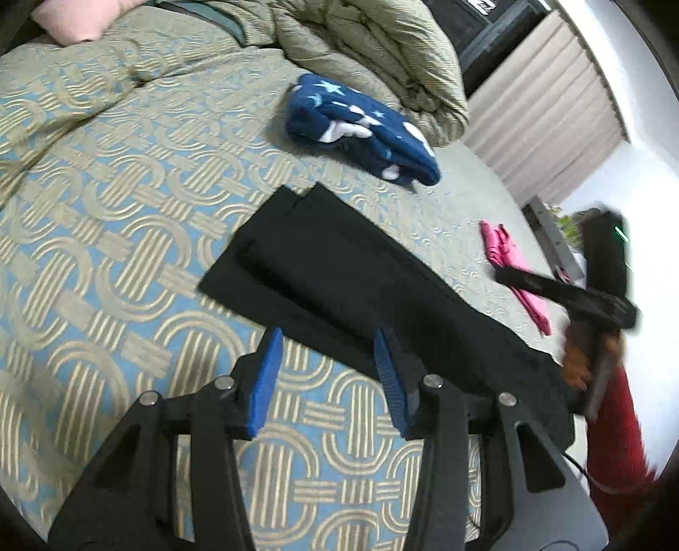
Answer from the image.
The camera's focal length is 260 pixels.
What's the distance to the folded navy star-print garment at (x=365, y=127) from the camera position? Answer in a sentence.

The estimated depth of the folded navy star-print garment at (x=365, y=127) from the camera is 31.7 cm.

What's the distance to the spot at (x=332, y=485) from the camera position? Answer in a sentence.

The estimated depth of the spot at (x=332, y=485) from the camera is 13.1 cm.

What's the distance to the rumpled olive duvet at (x=374, y=51) from the camera position? Answer in a sentence.

The estimated depth of the rumpled olive duvet at (x=374, y=51) from the camera is 52.5 cm.

